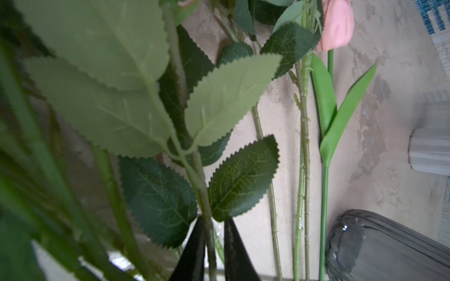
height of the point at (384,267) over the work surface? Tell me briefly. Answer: The point at (384,267) is 2.0in above the work surface.
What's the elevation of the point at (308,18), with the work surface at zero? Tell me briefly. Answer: Measured up from the work surface, the point at (308,18) is at 1.4in.
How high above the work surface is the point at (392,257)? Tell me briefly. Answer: Measured up from the work surface, the point at (392,257) is at 2.1in.
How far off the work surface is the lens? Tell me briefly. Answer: The lens's height over the work surface is 4.4in.
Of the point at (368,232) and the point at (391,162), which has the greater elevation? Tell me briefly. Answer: The one that's higher is the point at (368,232).
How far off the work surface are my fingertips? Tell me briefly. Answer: To bring its tips level with the work surface, the hand must descend 1.1in.
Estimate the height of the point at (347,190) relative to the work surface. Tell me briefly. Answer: The point at (347,190) is 0.0in above the work surface.
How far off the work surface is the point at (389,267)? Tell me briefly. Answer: Measured up from the work surface, the point at (389,267) is at 2.1in.
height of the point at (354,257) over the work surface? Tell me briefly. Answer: Measured up from the work surface, the point at (354,257) is at 1.1in.
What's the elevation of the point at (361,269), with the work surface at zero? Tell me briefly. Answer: Relative to the work surface, the height of the point at (361,269) is 1.4in.
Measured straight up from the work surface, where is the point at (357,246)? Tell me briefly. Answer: The point at (357,246) is 1.2in above the work surface.
